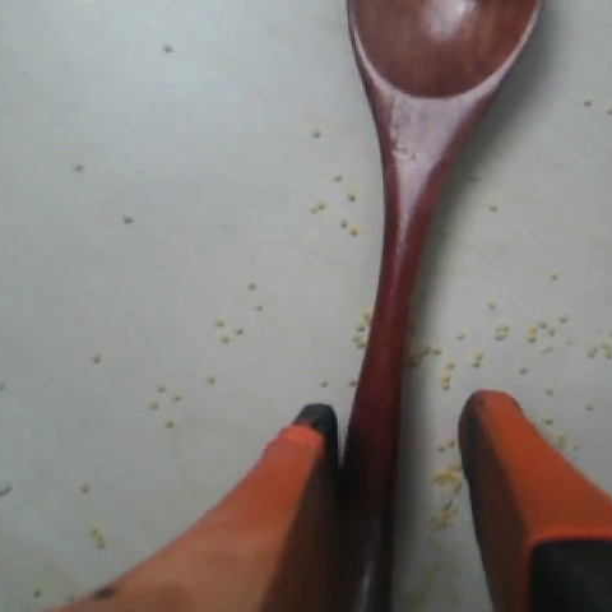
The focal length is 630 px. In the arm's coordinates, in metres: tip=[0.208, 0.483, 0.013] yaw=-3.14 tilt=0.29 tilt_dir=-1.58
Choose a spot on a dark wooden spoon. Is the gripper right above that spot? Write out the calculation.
Dark wooden spoon: at (435, 58)
Where the gripper would land: (405, 446)
Error right in the picture ≈ 0.005 m
Error up in the picture ≈ 0.077 m
Picture right, in the arm's axes = (cos(yaw), sin(yaw)) = (cos(-3.14), sin(-3.14)) = (-1.000, -0.002)
Picture up, in the arm's axes = (-sin(yaw), cos(yaw)) = (0.002, -1.000)
Move = error right * picture right + error up * picture up = 0.005 * (-1.000, -0.002) + 0.077 * (0.002, -1.000) = (-0.005, -0.077) m
Goal = tip + move = (0.208, 0.483) + (-0.005, -0.077) = (0.203, 0.406) m
Length of the move = sqrt((-0.005)^2 + (-0.077)^2) = 0.077 m
Lined up (within 0.02 m)? 0.077 >= 0.02, so no
